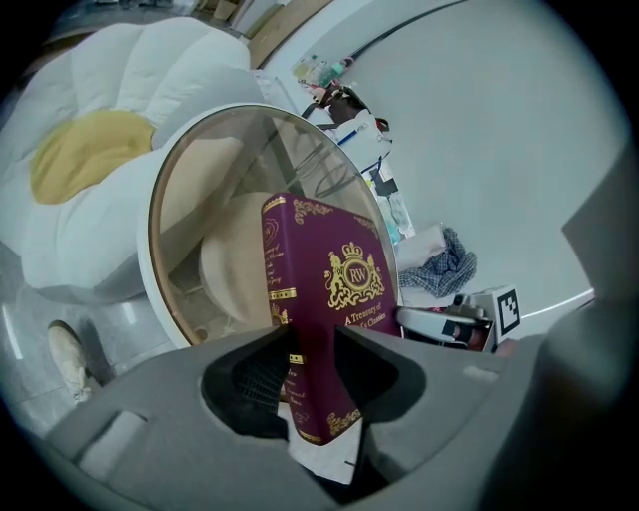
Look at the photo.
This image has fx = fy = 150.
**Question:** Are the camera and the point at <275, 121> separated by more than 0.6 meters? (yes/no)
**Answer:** No

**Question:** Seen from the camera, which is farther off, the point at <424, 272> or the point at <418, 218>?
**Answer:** The point at <418, 218>

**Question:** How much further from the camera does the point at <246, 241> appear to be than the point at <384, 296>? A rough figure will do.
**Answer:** Approx. 0.24 meters

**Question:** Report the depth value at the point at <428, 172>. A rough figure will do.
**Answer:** Approx. 0.56 meters

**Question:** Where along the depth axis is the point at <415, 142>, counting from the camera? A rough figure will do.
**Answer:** Approx. 0.55 meters

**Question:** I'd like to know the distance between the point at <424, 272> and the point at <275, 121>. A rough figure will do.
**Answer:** Approx. 0.70 meters

